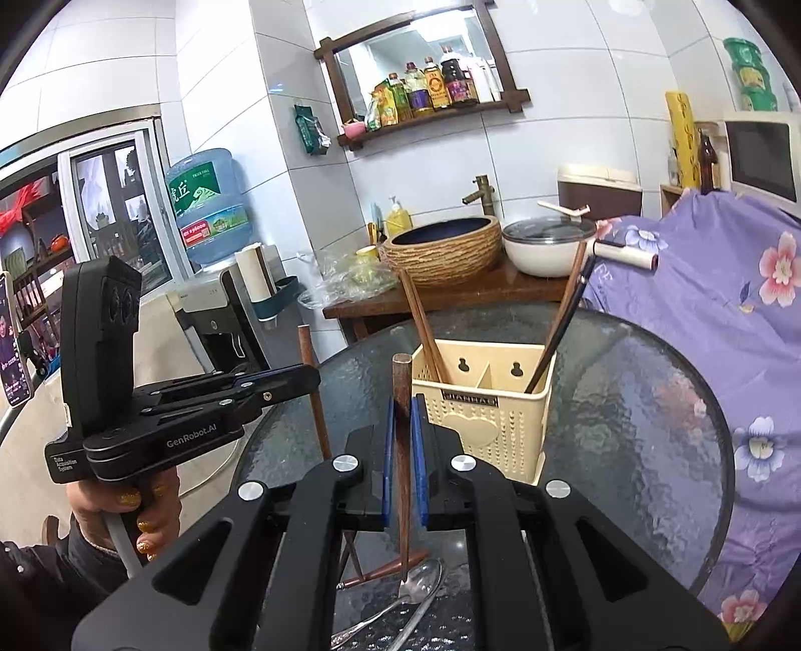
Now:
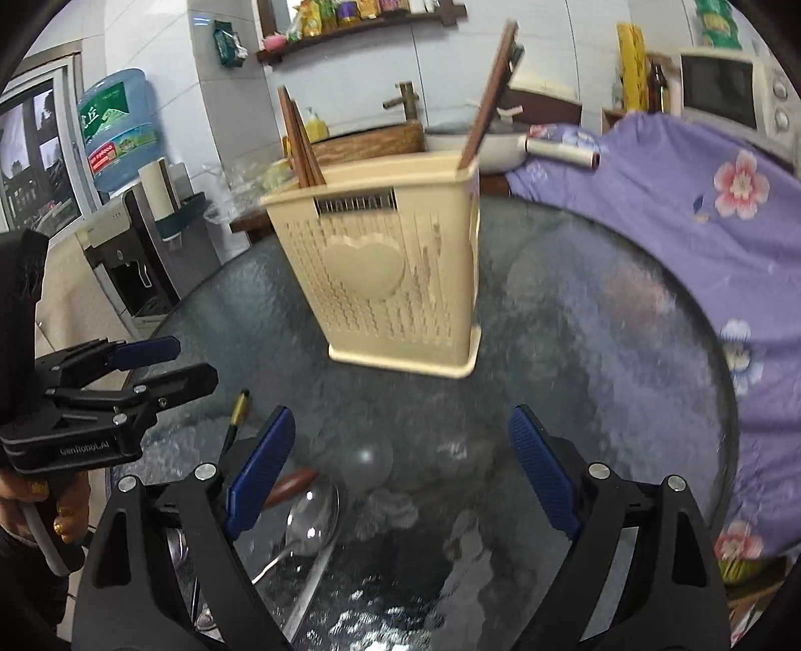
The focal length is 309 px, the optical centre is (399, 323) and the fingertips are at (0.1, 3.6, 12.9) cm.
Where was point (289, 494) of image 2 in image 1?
[403, 567]
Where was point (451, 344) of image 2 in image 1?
[523, 473]
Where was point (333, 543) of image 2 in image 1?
[433, 595]
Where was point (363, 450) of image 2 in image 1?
[457, 541]
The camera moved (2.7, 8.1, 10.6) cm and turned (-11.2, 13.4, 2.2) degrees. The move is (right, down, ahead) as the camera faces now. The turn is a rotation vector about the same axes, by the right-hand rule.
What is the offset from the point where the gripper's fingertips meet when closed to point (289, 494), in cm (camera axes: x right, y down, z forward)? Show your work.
Match in image 1: (403, 567)
Lens distortion: too large to triangulate
Estimated depth ≈ 17.0 cm
Right of the camera ≈ -7.3 cm
Down from the camera ≈ 11.2 cm
Offset = (right, down, depth) - fingertips = (-7.3, 11.2, 17.0) - (0.1, 3.6, 12.9) = (-7.4, 7.6, 4.1) cm
If I closed now, would that point be between the fingertips? no
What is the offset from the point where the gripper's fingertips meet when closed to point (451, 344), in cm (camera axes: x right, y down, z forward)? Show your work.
Match in image 1: (523, 473)
Lens distortion: too large to triangulate
Estimated depth ≈ 22.3 cm
Right of the camera = (x - centre x) × depth / focal length = (451 - 399) × 22.3 / 309 = 3.8 cm
Down from the camera = (y - centre y) × depth / focal length = (344 - 323) × 22.3 / 309 = 1.5 cm
Offset = (right, down, depth) - fingertips = (3.8, 1.5, 22.3) - (0.1, 3.6, 12.9) = (3.7, -2.1, 9.4) cm
If I closed now, would that point be between the fingertips? no
